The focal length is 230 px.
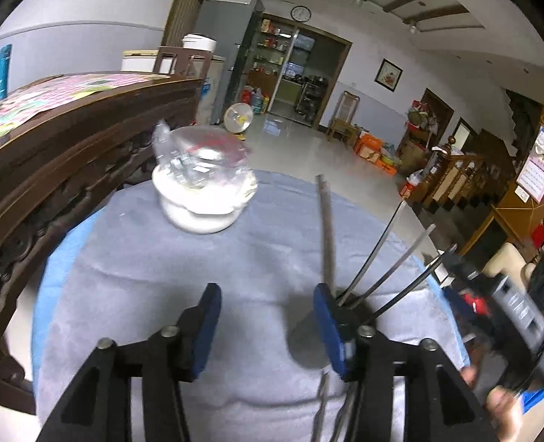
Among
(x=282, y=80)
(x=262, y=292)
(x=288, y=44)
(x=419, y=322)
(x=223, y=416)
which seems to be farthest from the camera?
(x=282, y=80)

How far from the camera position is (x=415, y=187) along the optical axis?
110.50 inches

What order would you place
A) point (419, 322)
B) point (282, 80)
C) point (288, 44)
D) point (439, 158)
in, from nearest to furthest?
point (419, 322)
point (439, 158)
point (288, 44)
point (282, 80)

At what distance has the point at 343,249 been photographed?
19.06 inches

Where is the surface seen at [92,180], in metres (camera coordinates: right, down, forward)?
(-0.342, -0.083, 0.326)

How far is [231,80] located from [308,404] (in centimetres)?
297.0

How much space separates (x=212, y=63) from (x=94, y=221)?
196.1 centimetres

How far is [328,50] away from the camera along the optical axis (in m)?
3.424

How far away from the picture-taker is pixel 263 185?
58.3cm

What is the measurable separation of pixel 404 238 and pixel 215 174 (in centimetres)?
229.0

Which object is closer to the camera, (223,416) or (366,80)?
(223,416)

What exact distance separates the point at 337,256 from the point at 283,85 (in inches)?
192.69

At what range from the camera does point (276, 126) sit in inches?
140.90

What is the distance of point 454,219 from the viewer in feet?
7.519

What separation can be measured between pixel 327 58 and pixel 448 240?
12.781ft

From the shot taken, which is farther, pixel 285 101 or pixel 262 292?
pixel 285 101

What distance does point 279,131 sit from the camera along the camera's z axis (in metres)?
3.399

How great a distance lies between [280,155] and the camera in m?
2.610

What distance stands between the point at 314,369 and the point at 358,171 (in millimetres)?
3326

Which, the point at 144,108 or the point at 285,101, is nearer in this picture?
the point at 144,108

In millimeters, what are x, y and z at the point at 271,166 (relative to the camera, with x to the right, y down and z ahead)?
(-8, -556, 2255)

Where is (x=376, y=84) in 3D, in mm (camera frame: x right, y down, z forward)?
(2077, -2719, 3503)

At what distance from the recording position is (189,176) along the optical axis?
29.8cm
